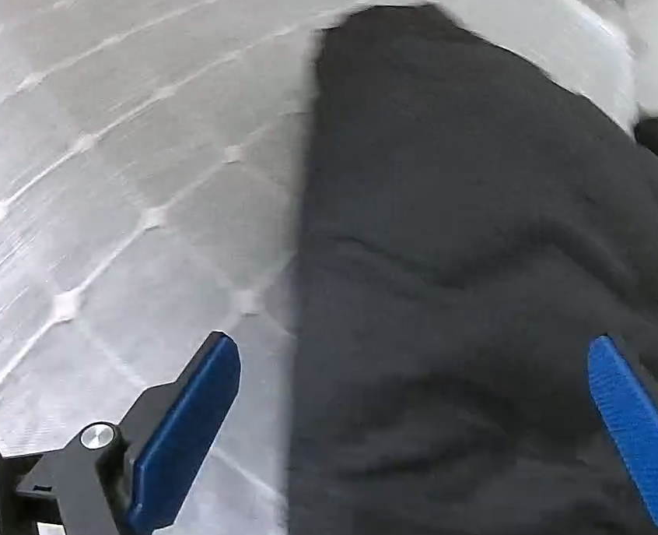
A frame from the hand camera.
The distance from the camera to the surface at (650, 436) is 73 mm.
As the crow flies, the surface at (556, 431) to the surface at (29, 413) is 236 mm.
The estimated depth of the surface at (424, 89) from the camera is 252 mm.
